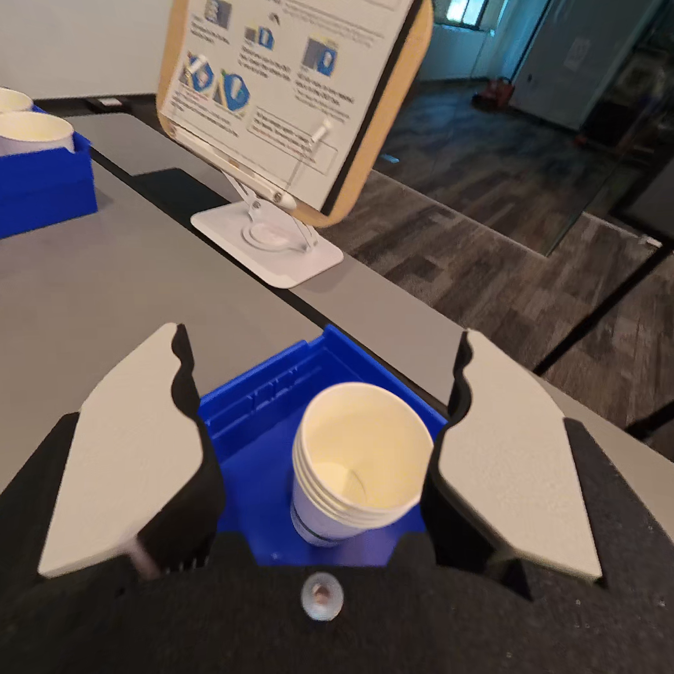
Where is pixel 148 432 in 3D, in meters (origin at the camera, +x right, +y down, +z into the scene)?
(-0.042, 0.021, 0.076)

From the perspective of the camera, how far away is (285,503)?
31.3 centimetres

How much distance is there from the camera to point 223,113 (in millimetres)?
443

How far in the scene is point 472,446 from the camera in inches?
3.03

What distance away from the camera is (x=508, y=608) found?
4.7 centimetres

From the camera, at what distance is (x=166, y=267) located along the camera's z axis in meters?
0.49

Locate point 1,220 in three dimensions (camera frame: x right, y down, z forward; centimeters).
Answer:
(-43.0, -14.7, 44.4)

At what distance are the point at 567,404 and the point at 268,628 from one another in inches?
21.94

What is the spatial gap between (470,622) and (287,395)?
30.7cm

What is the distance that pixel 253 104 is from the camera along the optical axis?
42.3cm

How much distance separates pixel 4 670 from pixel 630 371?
2.34 m

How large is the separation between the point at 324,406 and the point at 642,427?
2.359 feet

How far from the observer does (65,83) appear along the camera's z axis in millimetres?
2422

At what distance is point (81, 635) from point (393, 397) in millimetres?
218

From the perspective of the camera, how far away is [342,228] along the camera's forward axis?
2.17 meters

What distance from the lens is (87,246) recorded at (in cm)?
48.5

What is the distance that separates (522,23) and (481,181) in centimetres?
345.1

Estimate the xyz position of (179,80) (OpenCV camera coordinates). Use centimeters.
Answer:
(-20.5, -33.0, 46.6)
